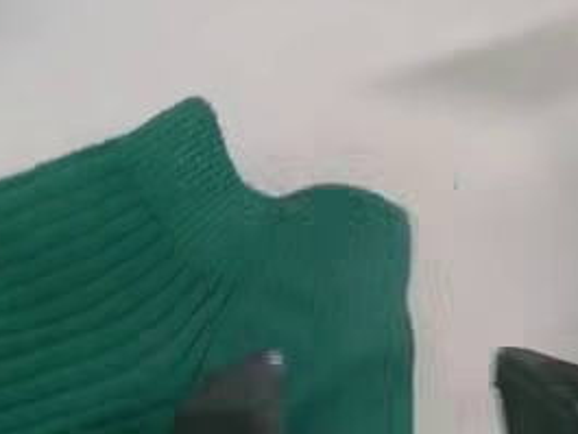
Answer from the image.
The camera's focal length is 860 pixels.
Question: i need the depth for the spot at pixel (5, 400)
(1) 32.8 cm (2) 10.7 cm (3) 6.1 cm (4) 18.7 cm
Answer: (2)

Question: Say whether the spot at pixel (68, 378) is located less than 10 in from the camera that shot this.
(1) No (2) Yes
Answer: (2)

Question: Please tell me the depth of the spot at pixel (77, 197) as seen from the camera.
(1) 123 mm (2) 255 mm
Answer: (1)

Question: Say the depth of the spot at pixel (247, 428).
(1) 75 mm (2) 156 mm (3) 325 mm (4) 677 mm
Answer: (1)

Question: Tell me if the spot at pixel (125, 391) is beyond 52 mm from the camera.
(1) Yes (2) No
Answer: (1)

